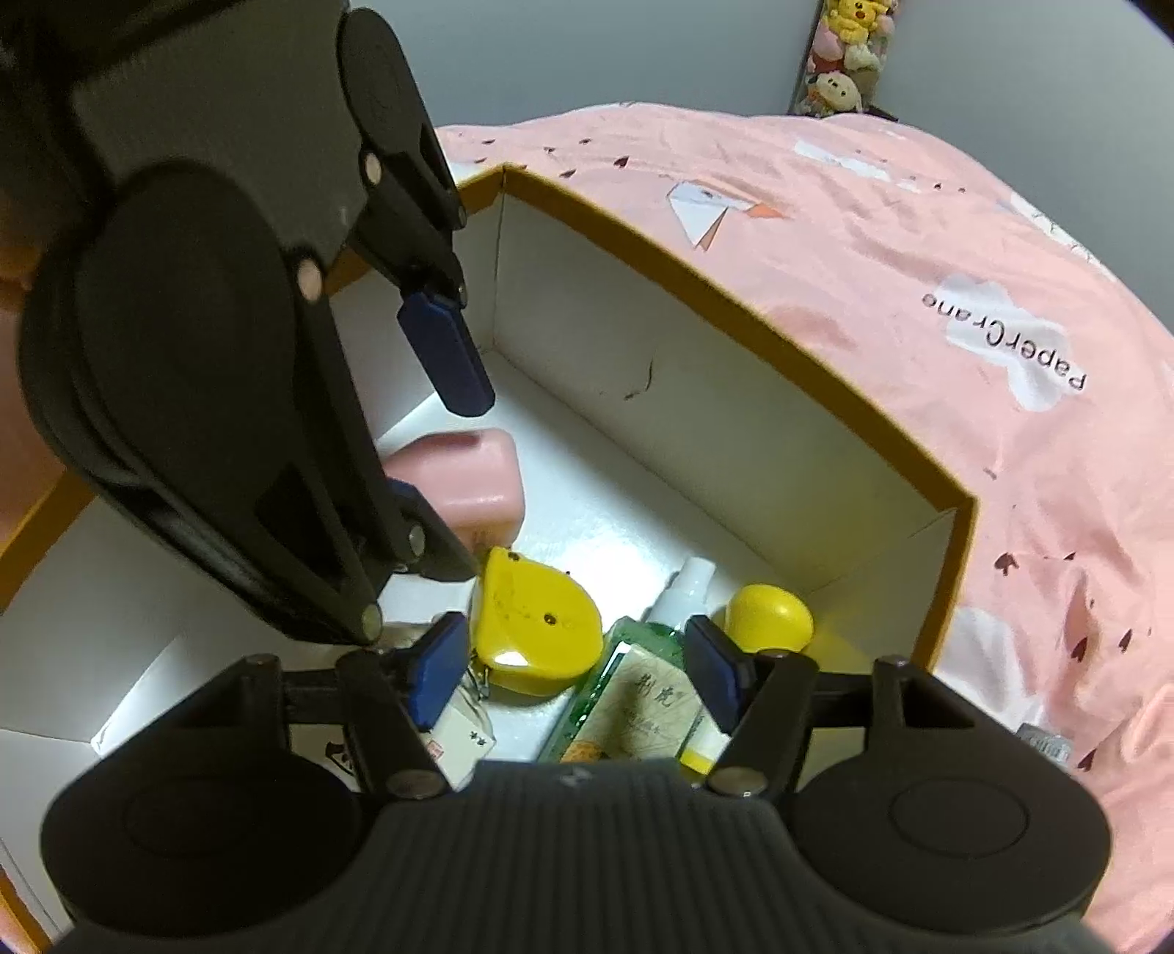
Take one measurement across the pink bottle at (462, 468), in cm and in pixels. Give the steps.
True span ~ 4.9 cm
Edge pixels: (427, 435), (522, 523)
Span in the image = sqrt((522 - 427)**2 + (523 - 435)**2) = 129 px
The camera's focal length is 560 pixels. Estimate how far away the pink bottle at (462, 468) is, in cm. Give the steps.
Depth = focal length * true span / span in the image = 560 * 4.9 / 129 = 21.3 cm
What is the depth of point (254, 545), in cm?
6.6
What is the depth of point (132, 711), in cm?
16.2
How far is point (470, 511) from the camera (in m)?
0.195
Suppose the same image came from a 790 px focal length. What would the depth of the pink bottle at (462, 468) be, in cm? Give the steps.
Depth = focal length * true span / span in the image = 790 * 4.9 / 129 = 30.0 cm
